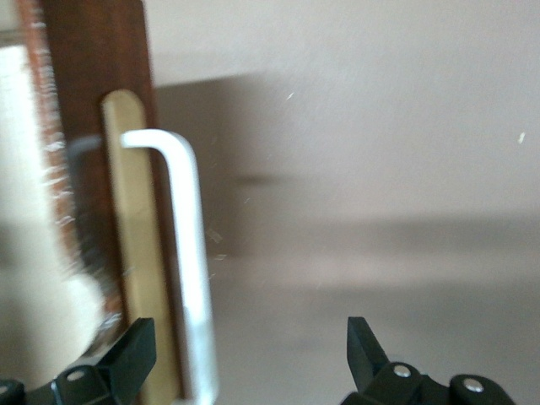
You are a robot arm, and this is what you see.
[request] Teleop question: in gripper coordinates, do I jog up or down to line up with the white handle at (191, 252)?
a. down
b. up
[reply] b
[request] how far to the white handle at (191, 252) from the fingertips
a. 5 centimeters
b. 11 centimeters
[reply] a
